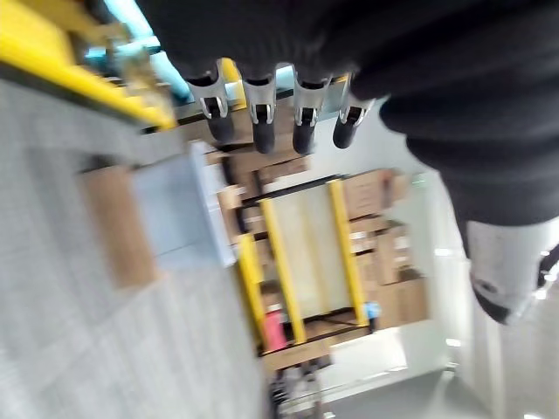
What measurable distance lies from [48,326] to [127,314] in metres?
0.347

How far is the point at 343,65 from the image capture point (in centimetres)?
11.4

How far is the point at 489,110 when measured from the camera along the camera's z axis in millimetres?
105

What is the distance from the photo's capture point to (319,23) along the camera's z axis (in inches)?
2.96

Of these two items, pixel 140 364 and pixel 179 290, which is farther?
pixel 179 290

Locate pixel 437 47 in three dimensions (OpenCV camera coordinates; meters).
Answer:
(0.036, -0.043, 0.065)

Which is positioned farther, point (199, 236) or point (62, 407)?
point (199, 236)

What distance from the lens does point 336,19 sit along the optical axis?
0.070 m

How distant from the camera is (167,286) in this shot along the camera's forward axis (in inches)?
56.69

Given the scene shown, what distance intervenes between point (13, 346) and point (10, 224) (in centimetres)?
31.1

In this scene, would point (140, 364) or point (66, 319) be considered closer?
point (66, 319)

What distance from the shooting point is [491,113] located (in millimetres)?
106

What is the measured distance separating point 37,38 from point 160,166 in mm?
472

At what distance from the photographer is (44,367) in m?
0.705

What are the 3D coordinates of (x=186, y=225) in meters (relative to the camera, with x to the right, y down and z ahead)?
(-0.397, 0.000, 1.074)

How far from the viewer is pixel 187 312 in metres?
1.602

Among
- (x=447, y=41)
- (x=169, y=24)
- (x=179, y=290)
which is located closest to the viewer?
(x=447, y=41)

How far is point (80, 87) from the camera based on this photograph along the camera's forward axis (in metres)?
0.844

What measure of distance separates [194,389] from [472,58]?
5.770ft

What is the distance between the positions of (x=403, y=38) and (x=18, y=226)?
3.302ft

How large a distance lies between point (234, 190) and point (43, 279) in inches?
27.77

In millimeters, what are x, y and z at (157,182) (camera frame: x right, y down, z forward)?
(-499, -166, 1049)

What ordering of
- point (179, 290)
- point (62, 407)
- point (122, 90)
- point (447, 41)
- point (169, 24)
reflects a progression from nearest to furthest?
point (447, 41) → point (169, 24) → point (62, 407) → point (122, 90) → point (179, 290)
